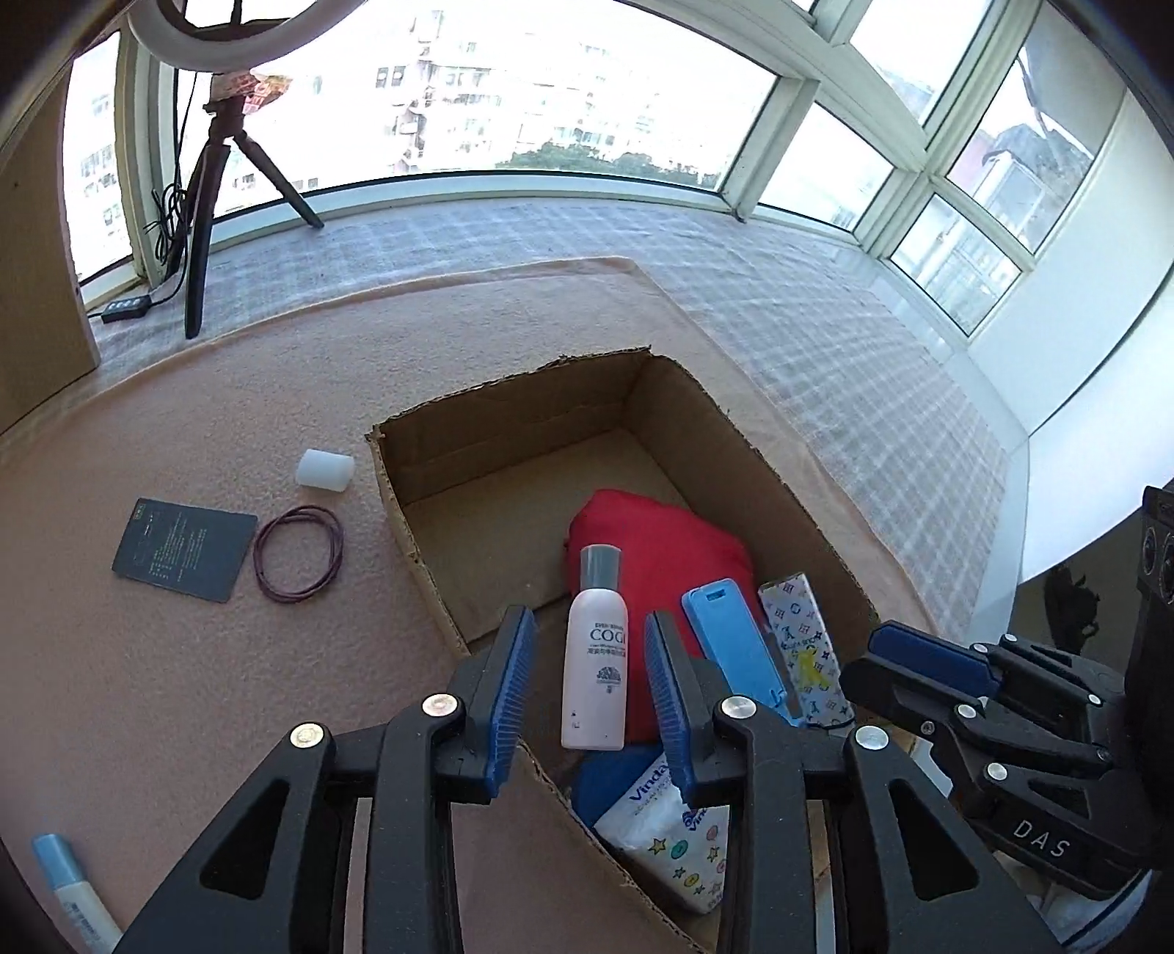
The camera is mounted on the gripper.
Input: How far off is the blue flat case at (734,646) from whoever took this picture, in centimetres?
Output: 17.2
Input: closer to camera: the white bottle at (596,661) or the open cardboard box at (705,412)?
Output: white bottle
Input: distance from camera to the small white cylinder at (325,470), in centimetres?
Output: 20.9
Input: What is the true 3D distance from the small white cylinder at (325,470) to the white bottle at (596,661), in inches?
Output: 7.1
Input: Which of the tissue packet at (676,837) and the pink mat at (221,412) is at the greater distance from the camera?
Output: pink mat
